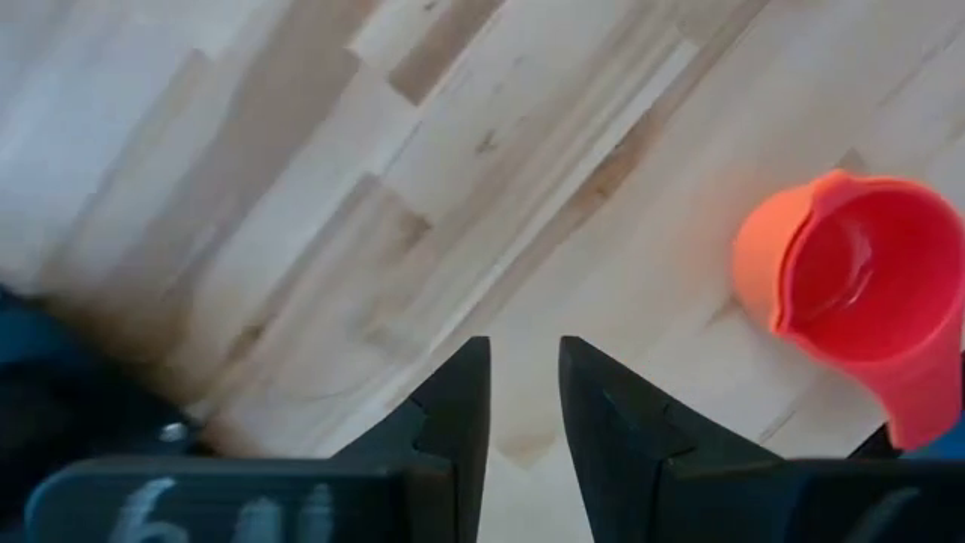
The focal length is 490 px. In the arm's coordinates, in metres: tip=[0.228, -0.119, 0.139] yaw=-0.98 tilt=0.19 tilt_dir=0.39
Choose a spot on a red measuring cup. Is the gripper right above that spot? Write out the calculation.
Red measuring cup: at (849, 246)
Going straight down, the gripper lands at: (495, 266)
Gap right in the image ~ 0.182 m
Gap up in the image ~ 0.011 m
Image right, in the arm's axes = (cos(yaw), sin(yaw)) = (cos(-0.98), sin(-0.98)) = (0.557, -0.830)
Image up, in the arm's axes = (-sin(yaw), cos(yaw)) = (0.830, 0.557)
Move = gap right * image right + gap up * image up = 0.182 * (0.557, -0.830) + 0.011 * (0.830, 0.557) = (0.111, -0.145) m
Goal = tip + move = (0.228, -0.119) + (0.111, -0.145) = (0.339, -0.264) m
Distance to move = sqrt(0.111**2 + (-0.145)**2) = 0.183 m
Lined up (within 0.02 m)? 0.183 >= 0.02, so no
